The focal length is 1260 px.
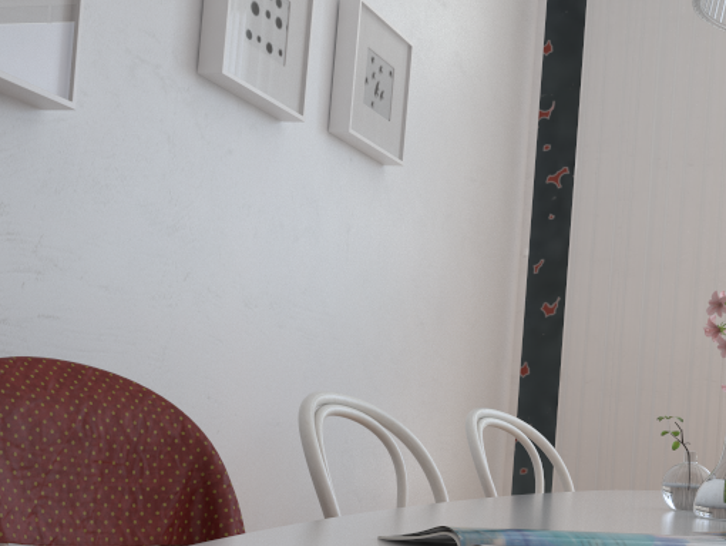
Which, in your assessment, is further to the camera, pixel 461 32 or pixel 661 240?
pixel 661 240

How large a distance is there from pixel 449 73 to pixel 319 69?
782mm

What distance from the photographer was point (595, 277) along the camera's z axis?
3719mm

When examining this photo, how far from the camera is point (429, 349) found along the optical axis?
3152mm

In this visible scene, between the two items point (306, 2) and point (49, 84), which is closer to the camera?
point (49, 84)

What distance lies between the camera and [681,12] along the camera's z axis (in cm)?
373

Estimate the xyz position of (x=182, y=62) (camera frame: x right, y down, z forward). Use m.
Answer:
(-0.28, -0.33, 2.04)

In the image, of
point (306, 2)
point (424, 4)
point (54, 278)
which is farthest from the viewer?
point (424, 4)

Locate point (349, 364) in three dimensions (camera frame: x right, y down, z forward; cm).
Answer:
(-3, 19, 268)

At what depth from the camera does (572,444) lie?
370cm

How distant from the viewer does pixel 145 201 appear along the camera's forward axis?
1.95 meters

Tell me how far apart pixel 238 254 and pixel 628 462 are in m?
1.83

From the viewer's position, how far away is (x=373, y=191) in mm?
2783

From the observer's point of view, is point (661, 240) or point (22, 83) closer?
point (22, 83)

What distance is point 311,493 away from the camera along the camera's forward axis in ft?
8.27

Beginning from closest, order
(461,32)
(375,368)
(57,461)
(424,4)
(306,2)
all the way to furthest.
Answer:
(57,461), (306,2), (375,368), (424,4), (461,32)

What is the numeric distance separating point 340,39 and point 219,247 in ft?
2.02

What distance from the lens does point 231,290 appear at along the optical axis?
7.22ft

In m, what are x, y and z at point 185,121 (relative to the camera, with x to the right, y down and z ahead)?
(-0.28, -0.23, 2.05)

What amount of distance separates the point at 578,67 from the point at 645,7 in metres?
0.28

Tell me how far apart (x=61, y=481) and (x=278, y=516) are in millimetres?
1047

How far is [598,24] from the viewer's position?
3.82 metres

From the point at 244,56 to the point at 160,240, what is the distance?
36 centimetres
